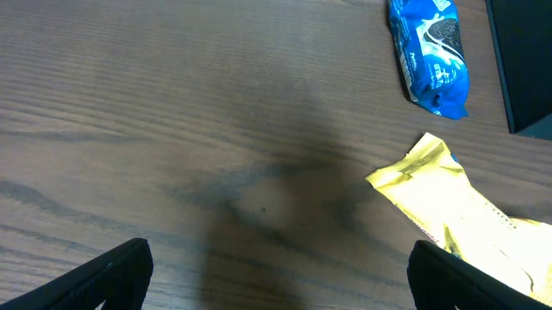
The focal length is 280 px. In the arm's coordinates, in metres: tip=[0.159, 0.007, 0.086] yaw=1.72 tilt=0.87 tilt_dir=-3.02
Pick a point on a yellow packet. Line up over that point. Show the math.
Yellow packet: pixel (424, 184)
Where the gripper would land: (270, 266)
Error right in the image ≈ 0.101 m
Error up in the image ≈ 0.051 m
Image right, in the arm's axes = (cos(yaw), sin(yaw)) = (cos(1.72), sin(1.72)) = (-0.149, 0.989)
Image up, in the arm's axes = (-sin(yaw), cos(yaw)) = (-0.989, -0.149)
Move = error right · image right + error up · image up = 0.101 · (-0.149, 0.989) + 0.051 · (-0.989, -0.149) = (-0.065, 0.092) m
Goal = tip + move = (0.159, 0.007) + (-0.065, 0.092) = (0.094, 0.099) m
Distance to move = √((-0.065)² + 0.092²) = 0.113 m
Lined up before the move (within 0.02 m)? 0.113 ≥ 0.02, so no
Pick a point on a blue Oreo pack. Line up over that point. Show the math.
Blue Oreo pack: pixel (423, 18)
Where the gripper would land: (270, 266)
Error right in the image ≈ 0.126 m
Error up in the image ≈ 0.197 m
Image right, in the arm's axes = (cos(yaw), sin(yaw)) = (cos(1.72), sin(1.72)) = (-0.149, 0.989)
Image up, in the arm's axes = (-sin(yaw), cos(yaw)) = (-0.989, -0.149)
Move = error right · image right + error up · image up = 0.126 · (-0.149, 0.989) + 0.197 · (-0.989, -0.149) = (-0.214, 0.095) m
Goal = tip + move = (0.159, 0.007) + (-0.214, 0.095) = (-0.055, 0.102) m
Distance to move = √((-0.214)² + 0.095²) = 0.234 m
Lined up before the move (within 0.02 m)? 0.234 ≥ 0.02, so no
